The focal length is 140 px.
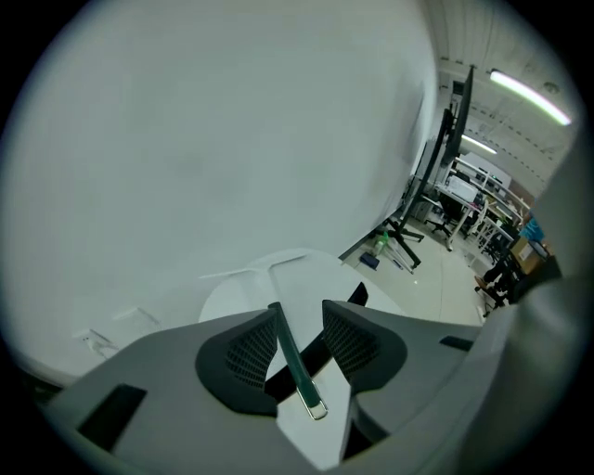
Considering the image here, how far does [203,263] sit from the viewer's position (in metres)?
0.271

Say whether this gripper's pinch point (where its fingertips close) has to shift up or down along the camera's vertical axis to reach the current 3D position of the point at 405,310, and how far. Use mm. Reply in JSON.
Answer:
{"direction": "down", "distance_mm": 447}

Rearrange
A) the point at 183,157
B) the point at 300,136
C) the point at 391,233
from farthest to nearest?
the point at 391,233, the point at 300,136, the point at 183,157

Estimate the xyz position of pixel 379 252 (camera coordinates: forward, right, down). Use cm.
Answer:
(107.3, 67.9, 13.8)

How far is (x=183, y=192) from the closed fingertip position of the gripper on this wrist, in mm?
235

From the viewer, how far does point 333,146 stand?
351 millimetres

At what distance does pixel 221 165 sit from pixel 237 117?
0.271 ft

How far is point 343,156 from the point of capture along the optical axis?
1.330 feet

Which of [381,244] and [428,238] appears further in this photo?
[428,238]

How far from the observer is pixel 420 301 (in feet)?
2.604

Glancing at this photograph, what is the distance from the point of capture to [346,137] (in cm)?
36.7

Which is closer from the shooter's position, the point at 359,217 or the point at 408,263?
the point at 359,217

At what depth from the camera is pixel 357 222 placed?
2.727 ft

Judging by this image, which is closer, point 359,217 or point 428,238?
point 359,217

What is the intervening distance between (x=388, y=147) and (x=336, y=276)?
779mm

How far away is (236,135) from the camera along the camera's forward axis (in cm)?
18.8

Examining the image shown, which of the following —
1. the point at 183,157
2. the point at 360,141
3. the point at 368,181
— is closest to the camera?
the point at 183,157

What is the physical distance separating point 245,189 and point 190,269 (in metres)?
0.206

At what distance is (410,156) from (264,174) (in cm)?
170.0

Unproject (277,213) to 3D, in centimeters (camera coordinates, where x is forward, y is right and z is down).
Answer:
(35.0, -5.1, -5.7)

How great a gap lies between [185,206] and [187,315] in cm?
30.9

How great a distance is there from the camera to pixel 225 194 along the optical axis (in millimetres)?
234

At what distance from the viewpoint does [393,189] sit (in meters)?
1.177

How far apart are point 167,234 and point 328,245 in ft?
2.056

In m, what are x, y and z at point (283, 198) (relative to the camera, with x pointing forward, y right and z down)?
(0.335, -0.035, -0.094)

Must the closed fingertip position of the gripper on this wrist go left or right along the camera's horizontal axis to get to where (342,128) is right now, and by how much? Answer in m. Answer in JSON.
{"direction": "right", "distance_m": 0.121}

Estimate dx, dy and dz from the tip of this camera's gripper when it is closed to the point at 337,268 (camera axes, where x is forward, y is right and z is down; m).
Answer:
(0.207, 0.084, 0.022)
